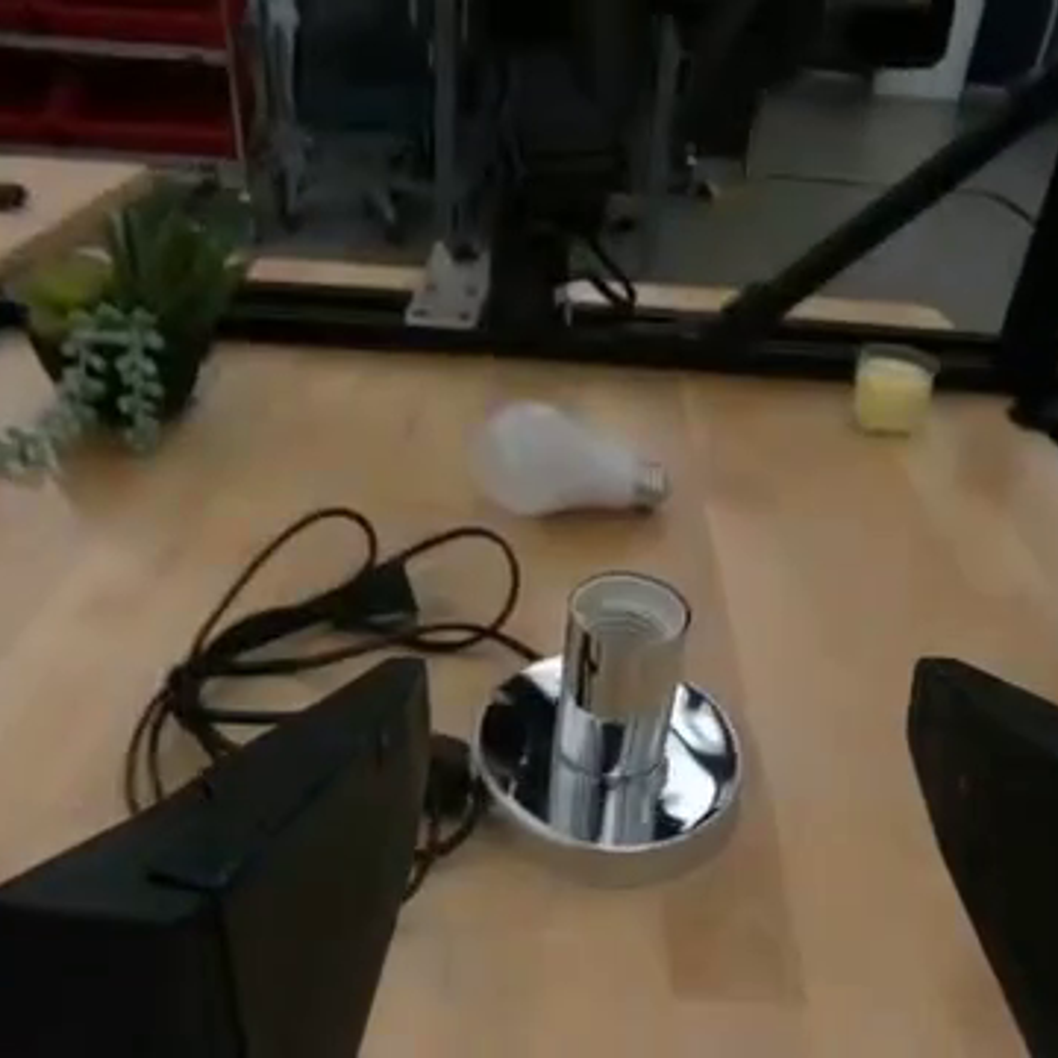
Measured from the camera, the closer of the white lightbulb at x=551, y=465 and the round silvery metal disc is the round silvery metal disc.
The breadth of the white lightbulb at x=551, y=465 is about 4.8 cm.
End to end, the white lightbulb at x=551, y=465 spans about 8.2 cm.
